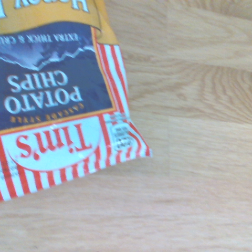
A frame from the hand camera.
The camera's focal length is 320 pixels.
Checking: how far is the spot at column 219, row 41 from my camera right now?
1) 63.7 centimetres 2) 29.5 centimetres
2)
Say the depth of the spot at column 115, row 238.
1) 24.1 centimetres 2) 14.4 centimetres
1)
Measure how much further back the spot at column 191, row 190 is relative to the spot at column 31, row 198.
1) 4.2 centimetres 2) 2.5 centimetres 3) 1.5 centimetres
1)
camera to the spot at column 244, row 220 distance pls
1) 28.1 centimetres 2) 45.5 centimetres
1)
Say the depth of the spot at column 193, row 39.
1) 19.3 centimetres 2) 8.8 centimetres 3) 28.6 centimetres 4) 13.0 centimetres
3)
